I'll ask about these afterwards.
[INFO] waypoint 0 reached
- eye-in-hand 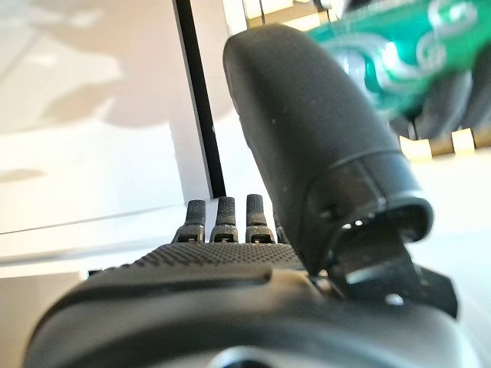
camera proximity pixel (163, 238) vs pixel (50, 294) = Pixel (163, 238).
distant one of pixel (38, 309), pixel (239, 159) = Pixel (38, 309).
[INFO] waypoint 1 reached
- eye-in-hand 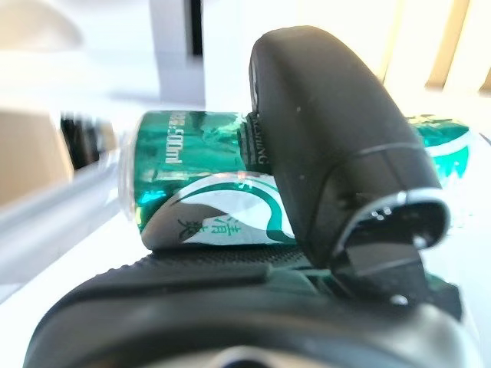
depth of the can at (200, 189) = 0.08 meters.
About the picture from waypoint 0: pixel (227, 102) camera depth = 0.30 meters.
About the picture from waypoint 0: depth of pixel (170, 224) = 0.34 meters.
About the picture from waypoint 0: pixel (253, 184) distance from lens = 0.30 meters.
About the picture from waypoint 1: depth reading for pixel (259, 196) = 0.08 meters.
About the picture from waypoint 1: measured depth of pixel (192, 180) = 0.08 meters.
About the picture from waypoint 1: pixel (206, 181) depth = 0.08 meters.
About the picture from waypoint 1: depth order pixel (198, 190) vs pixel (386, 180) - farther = Pixel (198, 190).
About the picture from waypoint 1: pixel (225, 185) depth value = 0.08 meters.
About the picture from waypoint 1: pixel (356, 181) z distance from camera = 0.05 meters.
